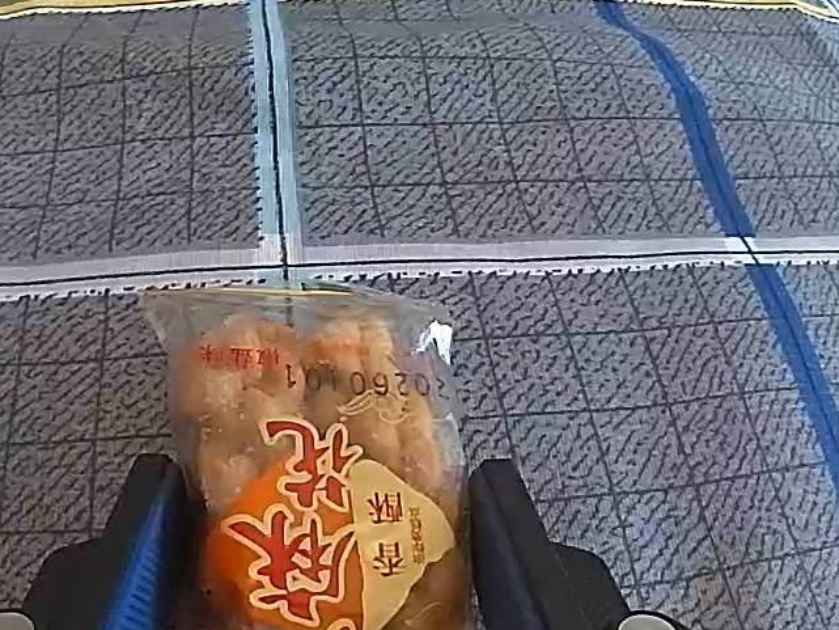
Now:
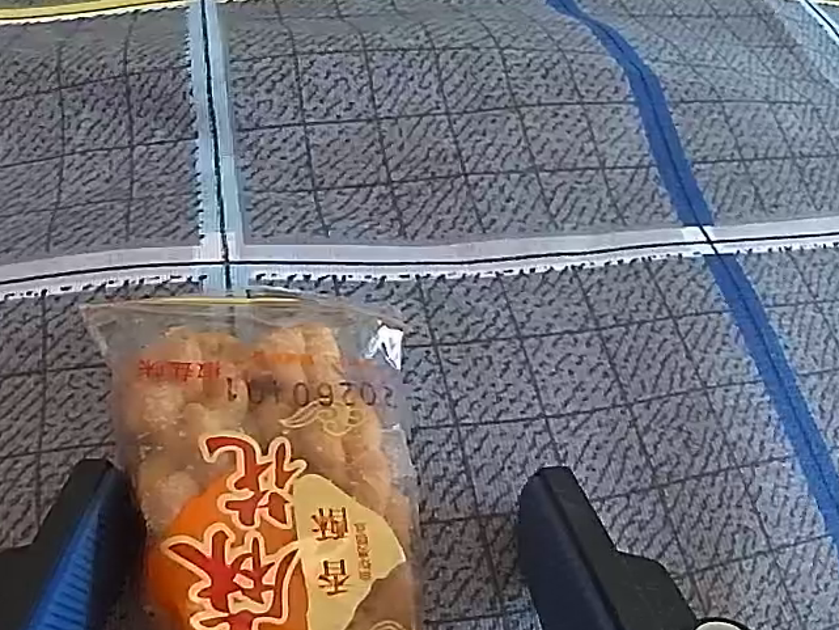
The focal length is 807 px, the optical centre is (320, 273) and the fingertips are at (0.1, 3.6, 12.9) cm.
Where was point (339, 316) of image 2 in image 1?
[393, 311]
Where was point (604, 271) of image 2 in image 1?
[649, 275]
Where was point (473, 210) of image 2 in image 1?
[523, 213]
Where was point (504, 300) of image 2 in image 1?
[552, 298]
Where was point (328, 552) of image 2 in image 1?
[383, 534]
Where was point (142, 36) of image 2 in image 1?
[205, 32]
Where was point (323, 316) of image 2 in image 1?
[377, 310]
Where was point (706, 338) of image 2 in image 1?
[745, 344]
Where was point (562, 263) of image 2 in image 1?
[608, 266]
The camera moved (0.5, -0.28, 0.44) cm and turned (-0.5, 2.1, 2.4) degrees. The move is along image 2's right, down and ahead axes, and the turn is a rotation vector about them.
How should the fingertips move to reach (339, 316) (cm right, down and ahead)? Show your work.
Match in image 1: (393, 311)
Lens distortion: small
Without the rotation = (393, 311) rotated by (0.5, -2.1, -2.4) degrees = (365, 301)
Shift in x = 365 − 339 = 26 px
Pixels from centre = 365 − 320 = 45 px
Depth = (focal length × move right − pixels from centre × move ahead) / shift = (807 × 0.5 − 45 × 0.44) / 26 = (403.5 − 19.8) / 26 = 383.7 / 26 = 14.8 cm
Right of the camera = (x − centre x) × depth / focal length = (339 − 320) × 14.8 / 807 = 0.3 cm
Down from the camera = (y − centre y) × depth / focal length = (316 − 273) × 14.8 / 807 = 0.8 cm
From the fingertips = (right, down, depth) − fingertips = (0.3, 0.8, 14.8) − (0.1, 3.6, 12.9) = (0.2, -2.8, 1.9) cm
Between the fingers? no
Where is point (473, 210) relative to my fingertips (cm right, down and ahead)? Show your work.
Match in image 1: (523, 213)
Lens distortion: too large to triangulate
Depth ≈ 16.5 cm
Right of the camera = (x − centre x) × depth / focal length = (473 − 320) × 16.5 / 807 = 3.1 cm
Down from the camera = (y − centre y) × depth / focal length = (210 − 273) × 16.5 / 807 = -1.3 cm
From the fingertips = (right, down, depth) − fingertips = (3.1, -1.3, 16.5) − (0.1, 3.6, 12.9) = (3.0, -4.9, 3.6) cm
Between the fingers? no
